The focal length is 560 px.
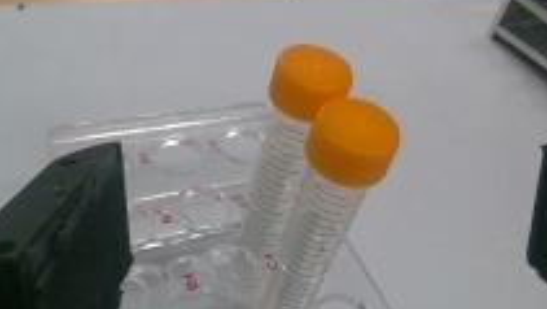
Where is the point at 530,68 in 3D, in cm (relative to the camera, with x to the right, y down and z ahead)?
(19.1, -6.4, 42.0)

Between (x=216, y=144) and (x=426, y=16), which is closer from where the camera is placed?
(x=216, y=144)

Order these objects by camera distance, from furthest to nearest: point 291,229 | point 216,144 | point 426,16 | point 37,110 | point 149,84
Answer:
1. point 426,16
2. point 149,84
3. point 37,110
4. point 216,144
5. point 291,229

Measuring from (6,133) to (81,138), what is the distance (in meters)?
0.117

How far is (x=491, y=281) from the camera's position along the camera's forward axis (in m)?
0.264

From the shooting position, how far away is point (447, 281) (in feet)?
0.850

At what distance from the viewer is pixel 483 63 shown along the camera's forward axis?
0.413m

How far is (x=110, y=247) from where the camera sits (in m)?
0.084

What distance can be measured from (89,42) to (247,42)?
10.0 centimetres

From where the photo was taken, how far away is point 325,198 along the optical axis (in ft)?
0.455

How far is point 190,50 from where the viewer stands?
35.6 centimetres

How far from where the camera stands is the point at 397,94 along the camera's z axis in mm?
364

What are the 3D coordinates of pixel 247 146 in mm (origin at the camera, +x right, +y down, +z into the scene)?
(-9, -3, 197)

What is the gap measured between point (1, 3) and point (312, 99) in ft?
1.066

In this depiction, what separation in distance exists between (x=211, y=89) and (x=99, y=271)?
10.13 inches

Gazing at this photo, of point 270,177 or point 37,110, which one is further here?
point 37,110

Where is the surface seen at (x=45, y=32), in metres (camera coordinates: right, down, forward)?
(-0.138, -0.074, 0.341)

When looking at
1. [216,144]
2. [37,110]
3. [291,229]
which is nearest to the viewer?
[291,229]

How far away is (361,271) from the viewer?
0.168 m

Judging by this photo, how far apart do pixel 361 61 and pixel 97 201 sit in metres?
0.324

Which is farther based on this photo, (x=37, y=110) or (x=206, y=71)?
(x=206, y=71)

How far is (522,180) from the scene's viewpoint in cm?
32.4

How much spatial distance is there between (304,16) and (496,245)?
0.712 ft
